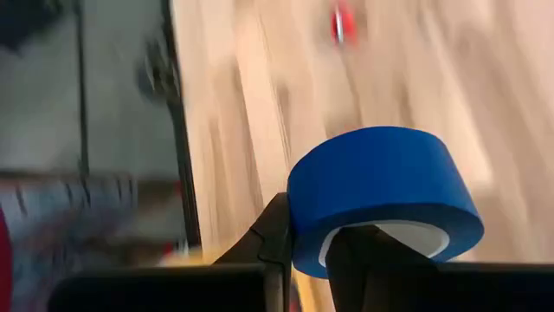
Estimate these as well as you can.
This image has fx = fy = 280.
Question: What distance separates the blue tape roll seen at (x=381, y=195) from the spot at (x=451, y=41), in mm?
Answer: I'd say 262 mm.

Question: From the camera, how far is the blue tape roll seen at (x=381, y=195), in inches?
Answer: The camera is 2.9 in from the blue tape roll seen at (x=381, y=195).

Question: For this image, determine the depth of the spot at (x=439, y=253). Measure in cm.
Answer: It's roughly 10.1 cm from the lens.

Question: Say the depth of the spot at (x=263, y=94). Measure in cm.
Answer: Around 34.5 cm.

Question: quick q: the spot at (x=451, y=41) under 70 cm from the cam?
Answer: Yes.

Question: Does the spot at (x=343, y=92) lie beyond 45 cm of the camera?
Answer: No.

